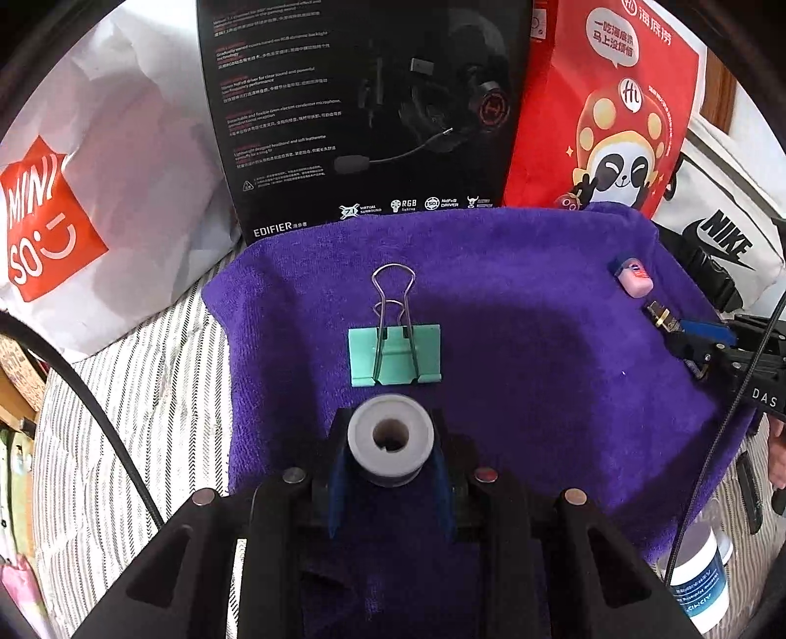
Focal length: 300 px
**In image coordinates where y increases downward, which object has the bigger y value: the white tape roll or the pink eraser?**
the white tape roll

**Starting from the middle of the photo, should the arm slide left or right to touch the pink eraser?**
right

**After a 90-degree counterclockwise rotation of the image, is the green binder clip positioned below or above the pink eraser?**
below

